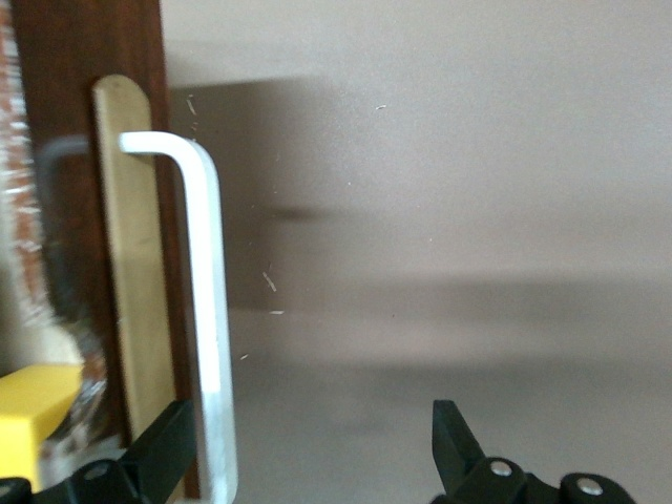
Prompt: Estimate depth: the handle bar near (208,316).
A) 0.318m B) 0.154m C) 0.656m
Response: B)

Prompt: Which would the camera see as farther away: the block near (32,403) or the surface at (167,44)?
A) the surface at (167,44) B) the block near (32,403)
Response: A)

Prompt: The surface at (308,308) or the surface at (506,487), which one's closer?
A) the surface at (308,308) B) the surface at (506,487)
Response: B)

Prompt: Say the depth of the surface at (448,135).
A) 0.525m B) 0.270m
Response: B)

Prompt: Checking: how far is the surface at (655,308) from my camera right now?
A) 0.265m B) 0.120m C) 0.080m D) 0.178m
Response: A)

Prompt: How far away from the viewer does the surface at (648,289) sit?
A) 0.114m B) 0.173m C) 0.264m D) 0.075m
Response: C)

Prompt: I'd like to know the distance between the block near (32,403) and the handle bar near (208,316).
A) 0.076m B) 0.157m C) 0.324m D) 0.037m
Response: A)

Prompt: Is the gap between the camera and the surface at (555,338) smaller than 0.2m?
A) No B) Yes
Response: A)

